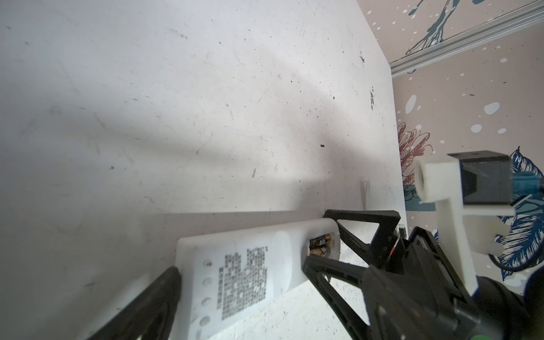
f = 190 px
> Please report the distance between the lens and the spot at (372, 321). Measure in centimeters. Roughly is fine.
It's 8cm away.
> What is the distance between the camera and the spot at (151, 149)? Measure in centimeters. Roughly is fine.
I'd say 11cm.
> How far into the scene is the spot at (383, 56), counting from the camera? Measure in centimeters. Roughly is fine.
It's roughly 64cm from the lens.
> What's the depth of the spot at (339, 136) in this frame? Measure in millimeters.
Maybe 302mm.
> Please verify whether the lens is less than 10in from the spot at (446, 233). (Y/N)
Y
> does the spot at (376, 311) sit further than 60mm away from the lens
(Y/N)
Y
